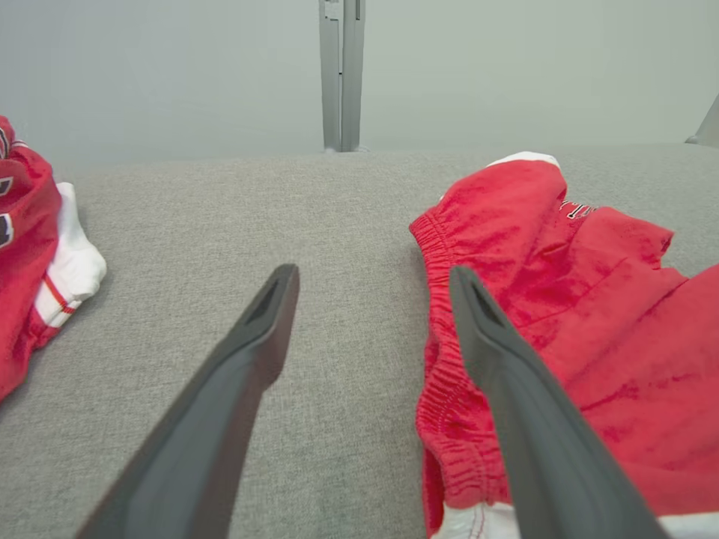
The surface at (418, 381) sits 19.2 cm from the camera.
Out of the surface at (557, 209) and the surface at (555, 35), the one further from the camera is the surface at (555, 35).
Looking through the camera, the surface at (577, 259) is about 21.7 cm away.
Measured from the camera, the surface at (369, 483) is 15.9 cm away.
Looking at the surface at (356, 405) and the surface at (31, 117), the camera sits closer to the surface at (356, 405).
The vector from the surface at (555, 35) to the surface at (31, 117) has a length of 94.6 cm.
